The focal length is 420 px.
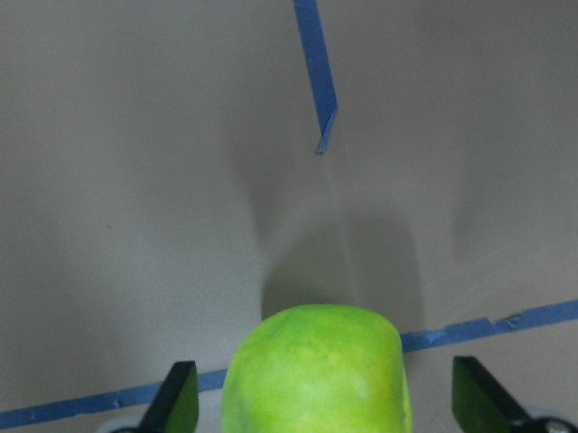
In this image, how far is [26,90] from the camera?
0.196 metres

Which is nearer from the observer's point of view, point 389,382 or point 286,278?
point 389,382

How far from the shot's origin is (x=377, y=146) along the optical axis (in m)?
0.192

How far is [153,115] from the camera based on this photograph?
195mm

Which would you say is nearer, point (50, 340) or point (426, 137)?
point (426, 137)

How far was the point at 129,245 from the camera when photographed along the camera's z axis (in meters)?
0.205

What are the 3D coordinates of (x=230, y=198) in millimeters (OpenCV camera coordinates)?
(-28, -9, 199)

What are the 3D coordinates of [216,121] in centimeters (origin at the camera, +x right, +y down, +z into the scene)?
(-3.4, -4.4, 19.4)

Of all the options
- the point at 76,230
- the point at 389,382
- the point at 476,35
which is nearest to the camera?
the point at 389,382

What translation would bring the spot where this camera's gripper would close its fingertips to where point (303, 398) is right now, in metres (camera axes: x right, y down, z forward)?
(-0.007, 0.003, -0.019)

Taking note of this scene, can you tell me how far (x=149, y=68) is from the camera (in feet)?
0.629

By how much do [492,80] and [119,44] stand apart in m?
0.168

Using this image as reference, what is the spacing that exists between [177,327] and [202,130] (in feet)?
0.322

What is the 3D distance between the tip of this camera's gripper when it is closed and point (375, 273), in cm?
5.8

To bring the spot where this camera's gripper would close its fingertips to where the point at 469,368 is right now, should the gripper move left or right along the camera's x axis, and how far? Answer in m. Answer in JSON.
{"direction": "right", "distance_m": 0.045}

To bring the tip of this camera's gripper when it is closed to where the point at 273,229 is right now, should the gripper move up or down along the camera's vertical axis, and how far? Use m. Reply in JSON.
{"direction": "up", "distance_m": 0.051}

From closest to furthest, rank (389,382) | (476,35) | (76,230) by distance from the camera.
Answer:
1. (389,382)
2. (476,35)
3. (76,230)

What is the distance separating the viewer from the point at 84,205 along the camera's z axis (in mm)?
203

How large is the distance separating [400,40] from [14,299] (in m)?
0.226

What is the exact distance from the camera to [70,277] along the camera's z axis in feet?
0.688

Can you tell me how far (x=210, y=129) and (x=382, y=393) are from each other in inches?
5.20

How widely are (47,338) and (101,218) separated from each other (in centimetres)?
7.1

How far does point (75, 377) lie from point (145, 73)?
0.521 ft

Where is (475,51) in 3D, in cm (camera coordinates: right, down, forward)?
(8.1, -7.2, 18.3)

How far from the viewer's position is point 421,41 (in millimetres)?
184

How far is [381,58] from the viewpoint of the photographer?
18.6 cm
